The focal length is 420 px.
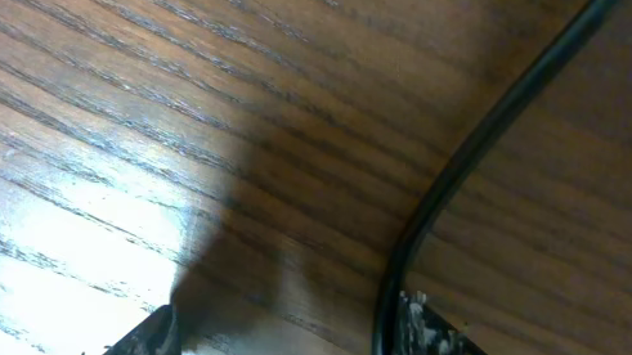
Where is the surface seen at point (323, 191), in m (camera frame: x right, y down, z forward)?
(0.001, 0.003, 0.085)

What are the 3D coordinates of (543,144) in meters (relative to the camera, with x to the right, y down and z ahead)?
(0.044, -0.006, 0.086)

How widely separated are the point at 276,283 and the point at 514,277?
0.168 ft

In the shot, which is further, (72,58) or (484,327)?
(484,327)

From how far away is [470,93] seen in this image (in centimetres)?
8.3

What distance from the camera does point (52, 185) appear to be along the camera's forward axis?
80 mm

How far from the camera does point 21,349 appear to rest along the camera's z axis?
88mm

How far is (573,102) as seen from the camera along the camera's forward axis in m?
0.084

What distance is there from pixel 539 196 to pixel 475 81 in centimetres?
2.7

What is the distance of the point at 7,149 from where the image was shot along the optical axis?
0.078m

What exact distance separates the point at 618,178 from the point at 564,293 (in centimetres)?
2.7

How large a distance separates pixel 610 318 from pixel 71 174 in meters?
0.120

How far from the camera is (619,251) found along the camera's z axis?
93mm

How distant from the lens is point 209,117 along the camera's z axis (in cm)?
7.9

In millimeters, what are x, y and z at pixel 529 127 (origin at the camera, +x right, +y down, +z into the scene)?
(41, -9, 85)

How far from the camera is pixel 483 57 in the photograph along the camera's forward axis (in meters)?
0.081

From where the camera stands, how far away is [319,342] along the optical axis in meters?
0.093

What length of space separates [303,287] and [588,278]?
0.202 feet

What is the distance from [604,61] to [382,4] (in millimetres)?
43
